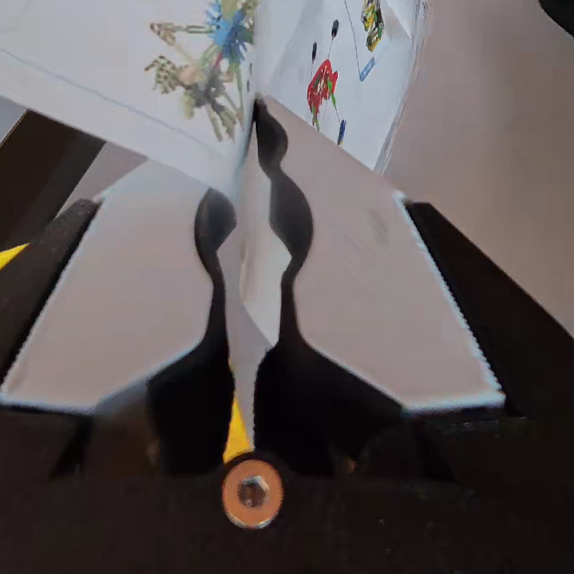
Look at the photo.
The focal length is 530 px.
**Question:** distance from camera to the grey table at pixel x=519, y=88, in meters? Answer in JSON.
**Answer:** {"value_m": 0.581}

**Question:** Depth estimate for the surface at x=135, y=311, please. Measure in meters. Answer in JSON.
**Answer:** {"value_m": 0.078}

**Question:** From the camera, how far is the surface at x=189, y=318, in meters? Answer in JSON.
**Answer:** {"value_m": 0.077}

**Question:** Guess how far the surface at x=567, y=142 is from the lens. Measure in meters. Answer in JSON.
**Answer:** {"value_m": 0.561}

